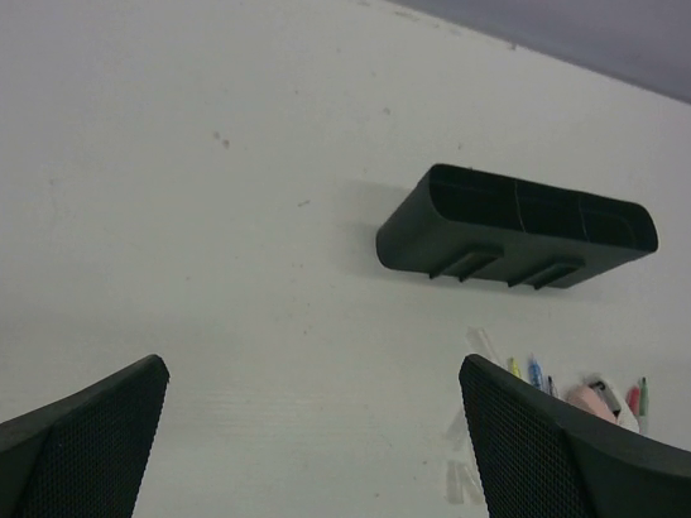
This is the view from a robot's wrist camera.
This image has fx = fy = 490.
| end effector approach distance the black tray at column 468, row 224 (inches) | 8.3 |
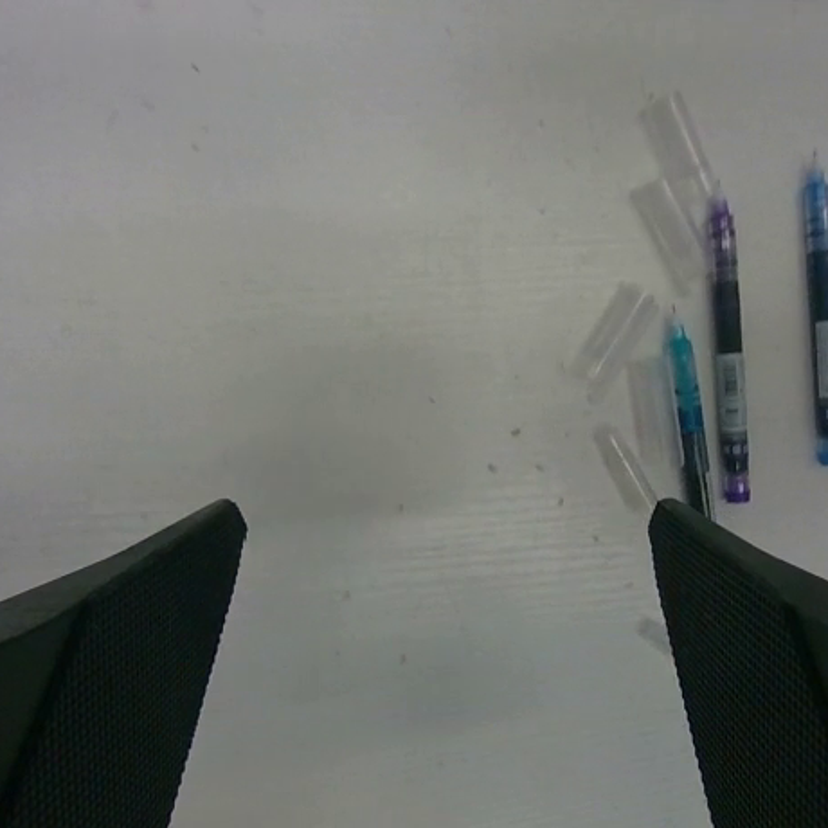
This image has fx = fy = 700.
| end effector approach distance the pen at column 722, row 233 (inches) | 6.0 |
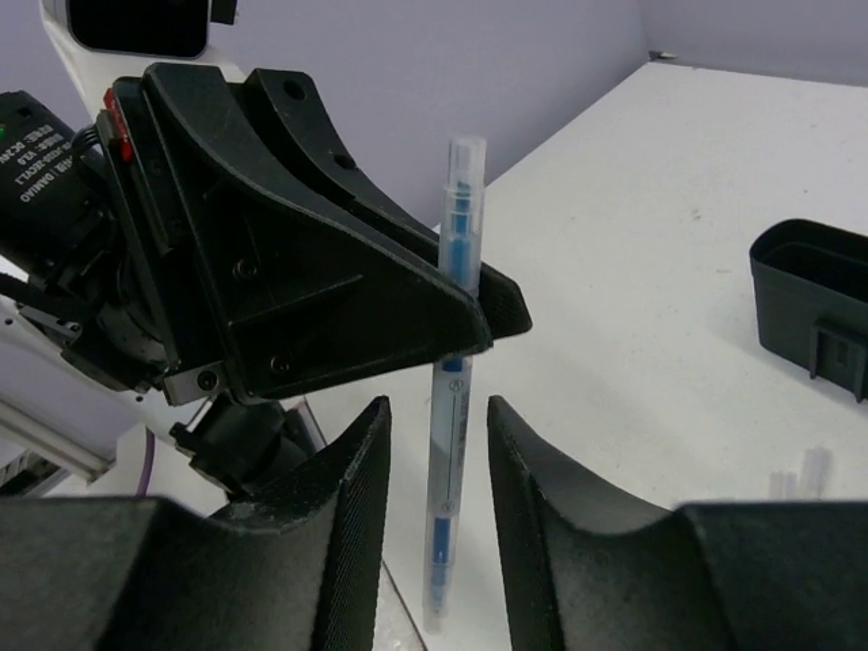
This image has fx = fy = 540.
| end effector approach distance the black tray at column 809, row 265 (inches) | 7.8 |
